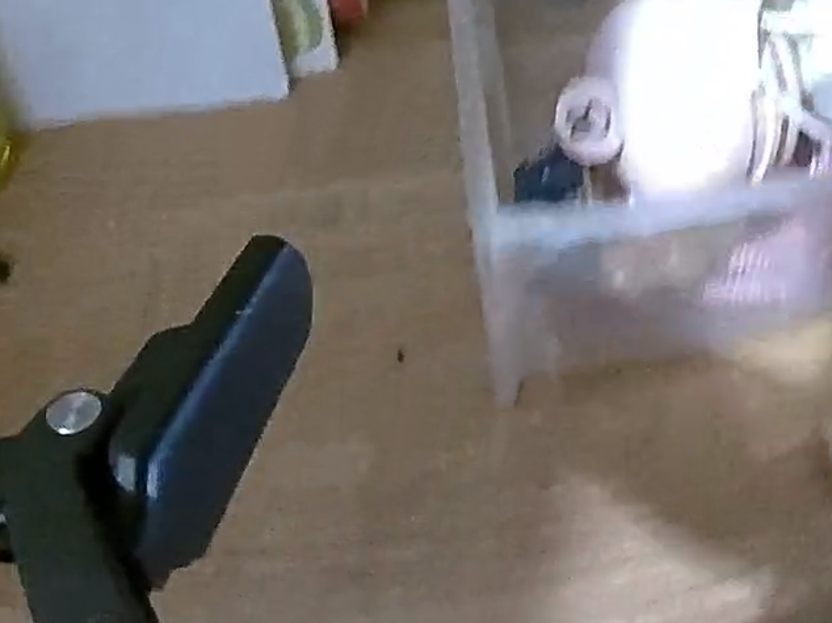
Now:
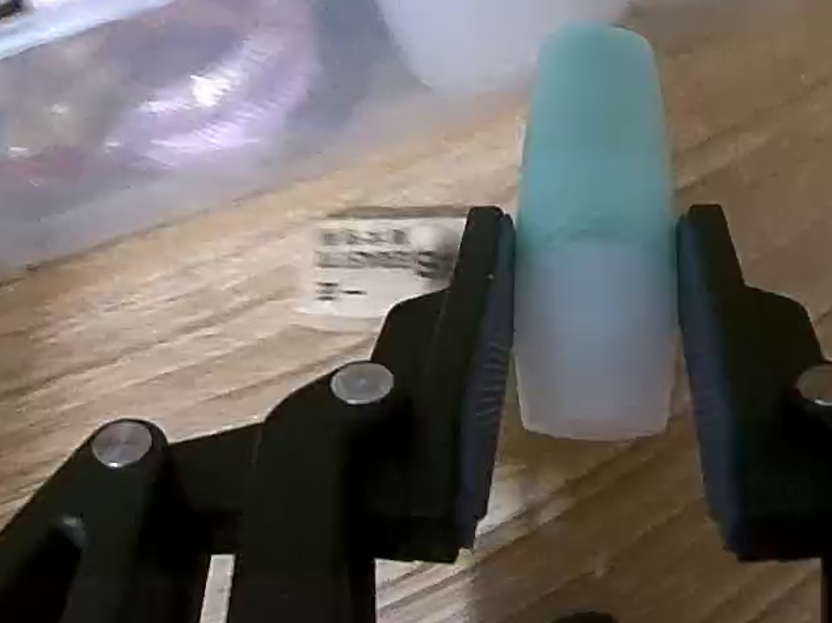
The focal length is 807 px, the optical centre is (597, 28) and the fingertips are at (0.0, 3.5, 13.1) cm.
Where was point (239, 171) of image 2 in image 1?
[751, 319]
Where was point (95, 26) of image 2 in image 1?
[745, 213]
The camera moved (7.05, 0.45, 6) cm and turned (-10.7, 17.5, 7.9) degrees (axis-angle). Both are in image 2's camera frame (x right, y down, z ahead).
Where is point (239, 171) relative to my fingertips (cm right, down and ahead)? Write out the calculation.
Match in image 1: (751, 319)
Lens distortion: too large to triangulate
Depth by eye ≈ 17.0 cm
Right of the camera ≈ -8.2 cm
Down from the camera ≈ 3.3 cm
From the fingertips = (right, down, depth) - fingertips = (-8.2, 3.3, 17.0) - (0.0, 3.5, 13.1) = (-8.2, -0.2, 3.9) cm
If I closed now, would that point be between the fingertips? no
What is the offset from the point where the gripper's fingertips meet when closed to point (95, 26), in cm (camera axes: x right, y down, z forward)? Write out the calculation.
Match in image 1: (745, 213)
Lens distortion: too large to triangulate
Depth by eye ≈ 11.7 cm
Right of the camera ≈ -8.5 cm
Down from the camera ≈ 0.0 cm
From the fingertips = (right, down, depth) - fingertips = (-8.5, 0.0, 11.7) - (0.0, 3.5, 13.1) = (-8.5, -3.5, -1.4) cm
If I closed now, would that point be between the fingertips? no
